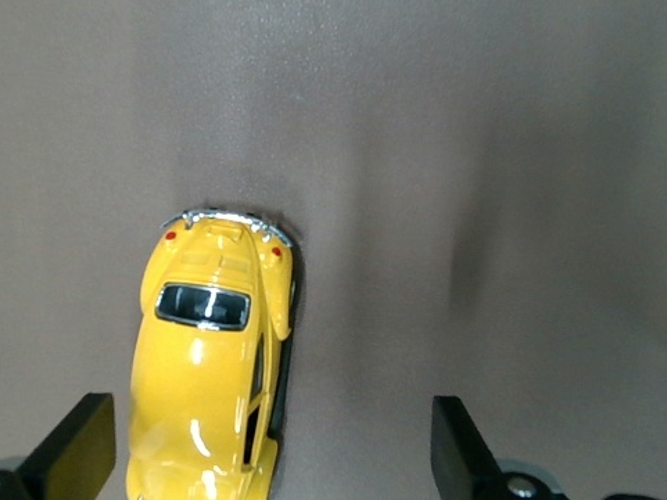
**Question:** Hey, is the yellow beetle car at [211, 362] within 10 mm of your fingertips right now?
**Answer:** No

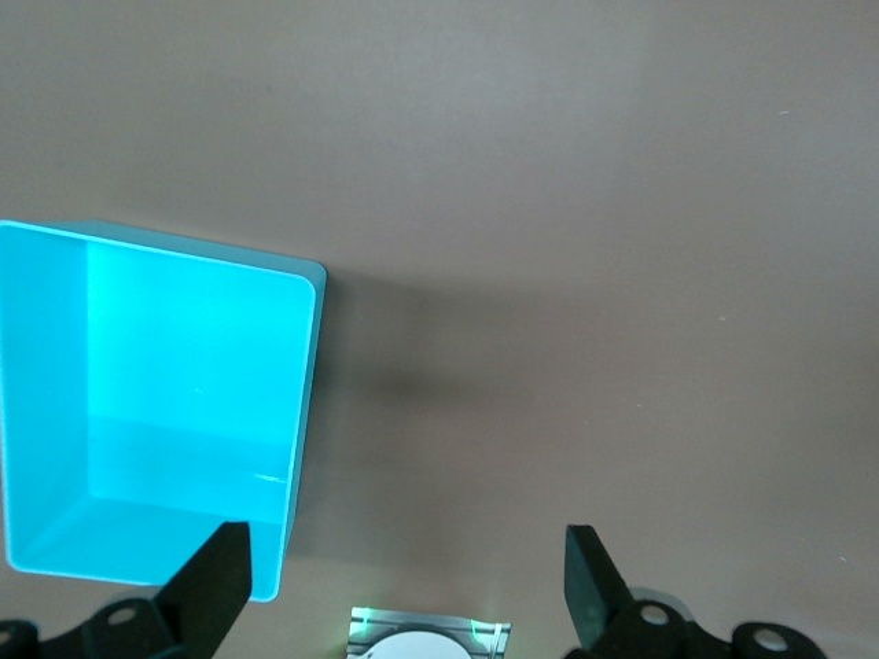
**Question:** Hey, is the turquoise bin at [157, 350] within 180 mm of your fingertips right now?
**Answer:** No

